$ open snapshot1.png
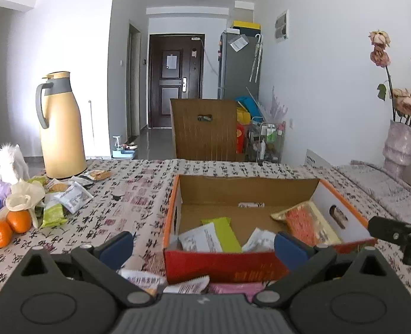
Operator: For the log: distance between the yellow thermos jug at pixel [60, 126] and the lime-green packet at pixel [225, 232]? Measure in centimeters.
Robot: The Euclidean distance from the yellow thermos jug at pixel [60, 126] to the lime-green packet at pixel [225, 232] measures 51.6 centimetres.
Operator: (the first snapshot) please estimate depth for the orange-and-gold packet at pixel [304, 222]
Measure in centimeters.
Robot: Relative to the camera, the orange-and-gold packet at pixel [304, 222] sits at a depth of 35.4 centimetres.
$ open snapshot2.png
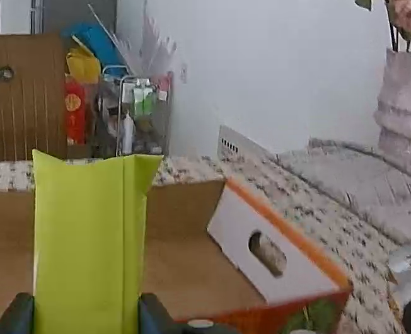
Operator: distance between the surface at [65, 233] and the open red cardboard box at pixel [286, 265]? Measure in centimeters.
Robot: The distance of the surface at [65, 233] from the open red cardboard box at pixel [286, 265] is about 30.8 centimetres.
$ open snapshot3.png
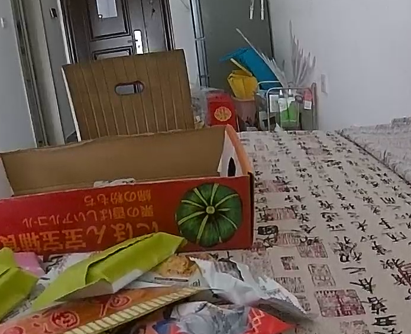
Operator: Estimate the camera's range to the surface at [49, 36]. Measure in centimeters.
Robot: Measured from the camera, the surface at [49, 36] is 417.7 centimetres away.
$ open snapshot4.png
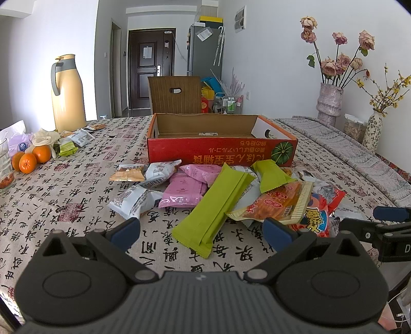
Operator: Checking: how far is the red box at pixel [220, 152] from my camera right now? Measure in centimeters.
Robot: The camera depth at the red box at pixel [220, 152] is 37.5 centimetres.
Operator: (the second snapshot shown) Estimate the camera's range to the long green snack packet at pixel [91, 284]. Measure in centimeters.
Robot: Relative to the camera, the long green snack packet at pixel [91, 284] sits at a depth of 13.4 centimetres.
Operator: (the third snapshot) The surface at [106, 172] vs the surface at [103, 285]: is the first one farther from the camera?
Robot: yes
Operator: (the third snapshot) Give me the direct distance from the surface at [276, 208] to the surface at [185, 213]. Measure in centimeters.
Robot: The distance of the surface at [276, 208] from the surface at [185, 213] is about 14.5 centimetres.
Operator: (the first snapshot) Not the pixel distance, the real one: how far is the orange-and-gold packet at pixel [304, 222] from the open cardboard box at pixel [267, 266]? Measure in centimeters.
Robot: The segment joining the orange-and-gold packet at pixel [304, 222] and the open cardboard box at pixel [267, 266] has a length of 14.3 centimetres.
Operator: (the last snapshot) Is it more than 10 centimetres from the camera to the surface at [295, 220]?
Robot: yes
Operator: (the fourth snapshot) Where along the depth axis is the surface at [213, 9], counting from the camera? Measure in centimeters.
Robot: The surface at [213, 9] is at a depth of 278.4 centimetres.
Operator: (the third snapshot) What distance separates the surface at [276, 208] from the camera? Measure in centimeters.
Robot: The distance from the camera to the surface at [276, 208] is 48.9 centimetres.
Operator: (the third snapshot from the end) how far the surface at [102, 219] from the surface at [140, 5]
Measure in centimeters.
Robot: The estimated distance from the surface at [140, 5] to the surface at [102, 219] is 264.7 centimetres.
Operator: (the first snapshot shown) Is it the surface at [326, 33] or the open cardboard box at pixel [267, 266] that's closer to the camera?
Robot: Of the surface at [326, 33] and the open cardboard box at pixel [267, 266], the camera is closer to the open cardboard box at pixel [267, 266].
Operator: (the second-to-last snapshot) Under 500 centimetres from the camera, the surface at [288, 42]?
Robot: yes
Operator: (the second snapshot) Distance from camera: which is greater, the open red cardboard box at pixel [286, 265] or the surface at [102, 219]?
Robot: Looking at the open red cardboard box at pixel [286, 265] and the surface at [102, 219], the one further back is the open red cardboard box at pixel [286, 265].
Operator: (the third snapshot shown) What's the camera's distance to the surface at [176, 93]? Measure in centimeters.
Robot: The surface at [176, 93] sits 142.2 centimetres from the camera.
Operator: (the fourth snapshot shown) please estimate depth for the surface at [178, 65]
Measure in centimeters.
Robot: The surface at [178, 65] appears at a camera distance of 426.0 centimetres.
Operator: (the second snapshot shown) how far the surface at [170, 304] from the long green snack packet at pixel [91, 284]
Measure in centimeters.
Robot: The estimated distance from the long green snack packet at pixel [91, 284] to the surface at [170, 304] is 29.2 centimetres.
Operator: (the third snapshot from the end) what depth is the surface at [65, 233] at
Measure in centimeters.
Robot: The depth of the surface at [65, 233] is 14.3 centimetres.
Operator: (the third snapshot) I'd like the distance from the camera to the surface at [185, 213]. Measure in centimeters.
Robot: The photo places the surface at [185, 213] at a depth of 37.9 centimetres.
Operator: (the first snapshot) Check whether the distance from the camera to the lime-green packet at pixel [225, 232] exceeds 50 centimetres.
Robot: no
